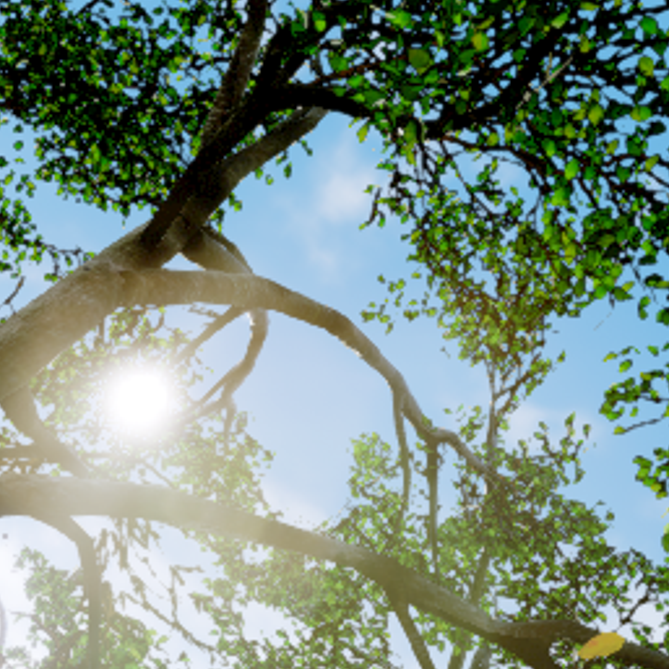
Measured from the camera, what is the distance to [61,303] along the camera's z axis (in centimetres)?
575

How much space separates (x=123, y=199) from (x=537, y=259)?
690 cm

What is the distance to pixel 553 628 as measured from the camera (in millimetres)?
5258

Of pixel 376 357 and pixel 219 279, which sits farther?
pixel 376 357

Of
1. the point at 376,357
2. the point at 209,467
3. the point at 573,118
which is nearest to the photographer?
the point at 573,118

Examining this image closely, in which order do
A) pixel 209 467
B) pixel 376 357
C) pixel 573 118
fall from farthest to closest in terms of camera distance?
pixel 209 467, pixel 376 357, pixel 573 118

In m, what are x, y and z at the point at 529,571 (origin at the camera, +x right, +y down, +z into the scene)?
(2.92, 3.62, 12.50)

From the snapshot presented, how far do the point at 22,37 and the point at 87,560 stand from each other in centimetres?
685

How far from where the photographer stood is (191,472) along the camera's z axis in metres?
16.6

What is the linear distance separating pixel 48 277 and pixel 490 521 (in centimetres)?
746

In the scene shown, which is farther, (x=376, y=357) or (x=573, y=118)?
(x=376, y=357)

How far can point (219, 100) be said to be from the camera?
8.56 metres

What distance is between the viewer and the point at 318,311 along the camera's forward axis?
830cm

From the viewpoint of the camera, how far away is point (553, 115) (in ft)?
20.0

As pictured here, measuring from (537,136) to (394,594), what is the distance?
11.0 feet

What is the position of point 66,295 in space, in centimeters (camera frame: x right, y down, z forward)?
(-188, -24, 581)

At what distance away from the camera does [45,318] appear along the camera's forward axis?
221 inches

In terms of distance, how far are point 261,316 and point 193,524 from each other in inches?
214

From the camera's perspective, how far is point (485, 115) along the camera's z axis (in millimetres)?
6209

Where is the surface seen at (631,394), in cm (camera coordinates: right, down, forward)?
(245, 58, 739)

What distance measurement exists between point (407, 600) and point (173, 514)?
1623 mm

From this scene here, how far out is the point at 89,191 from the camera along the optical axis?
11612 millimetres
